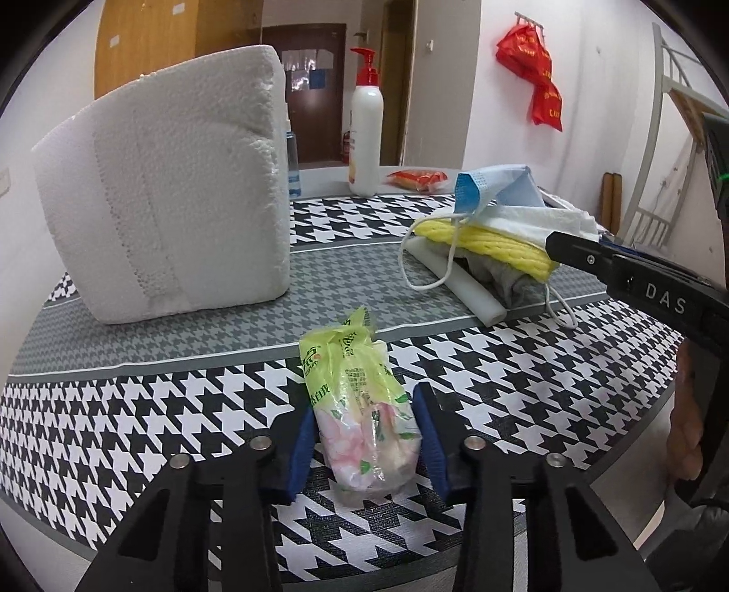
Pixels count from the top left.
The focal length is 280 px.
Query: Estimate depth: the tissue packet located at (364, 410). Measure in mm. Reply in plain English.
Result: Looks like 100 mm.
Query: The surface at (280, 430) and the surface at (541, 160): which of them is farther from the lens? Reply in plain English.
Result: The surface at (541, 160).
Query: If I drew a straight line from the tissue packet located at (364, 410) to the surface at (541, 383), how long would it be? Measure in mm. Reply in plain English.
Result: About 114 mm, straight-line.
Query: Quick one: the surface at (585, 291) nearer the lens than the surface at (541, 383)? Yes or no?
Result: no
